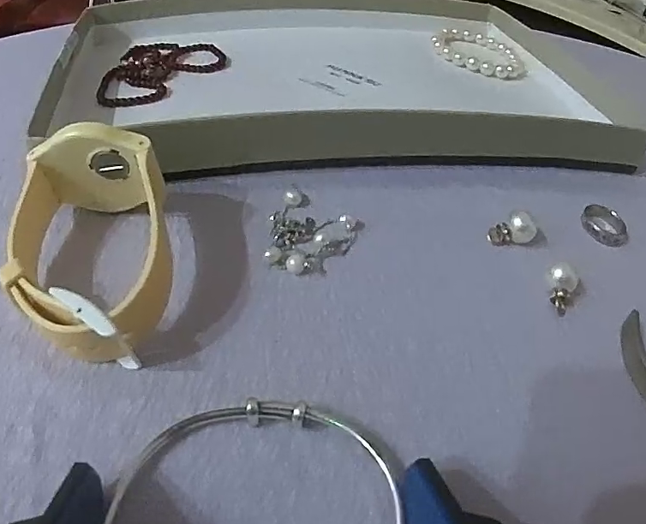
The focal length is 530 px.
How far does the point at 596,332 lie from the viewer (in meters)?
0.166

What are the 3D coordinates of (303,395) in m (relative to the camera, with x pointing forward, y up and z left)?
(0.137, -0.036, 0.005)

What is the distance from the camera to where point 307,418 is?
0.434 feet

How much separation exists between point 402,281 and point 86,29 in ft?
0.860

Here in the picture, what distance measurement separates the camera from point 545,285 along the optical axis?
0.592 feet

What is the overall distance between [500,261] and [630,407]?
7.0 centimetres

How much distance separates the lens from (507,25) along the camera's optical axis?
35.5 centimetres

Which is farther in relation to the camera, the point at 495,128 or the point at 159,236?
the point at 495,128

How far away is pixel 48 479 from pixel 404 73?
0.911 feet

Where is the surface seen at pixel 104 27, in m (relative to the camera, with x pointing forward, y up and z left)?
(0.309, 0.164, 0.140)

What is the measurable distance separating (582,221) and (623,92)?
0.749 ft

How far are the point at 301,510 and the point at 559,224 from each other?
0.525ft

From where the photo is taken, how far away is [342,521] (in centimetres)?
11.3

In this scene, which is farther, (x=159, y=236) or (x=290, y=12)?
(x=290, y=12)

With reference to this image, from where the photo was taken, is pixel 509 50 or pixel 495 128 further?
pixel 509 50

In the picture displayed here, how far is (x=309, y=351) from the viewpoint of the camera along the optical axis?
0.487 ft

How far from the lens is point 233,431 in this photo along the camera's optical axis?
12.8 cm

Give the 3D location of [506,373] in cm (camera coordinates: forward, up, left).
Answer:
(15.0, -3.2, -5.6)

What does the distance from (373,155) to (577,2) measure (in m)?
0.723

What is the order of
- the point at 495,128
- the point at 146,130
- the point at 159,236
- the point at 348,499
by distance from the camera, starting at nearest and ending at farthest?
1. the point at 348,499
2. the point at 159,236
3. the point at 146,130
4. the point at 495,128

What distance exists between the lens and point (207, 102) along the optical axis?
0.827ft

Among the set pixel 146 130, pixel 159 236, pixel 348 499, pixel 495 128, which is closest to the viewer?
pixel 348 499

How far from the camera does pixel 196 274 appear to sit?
0.546 ft
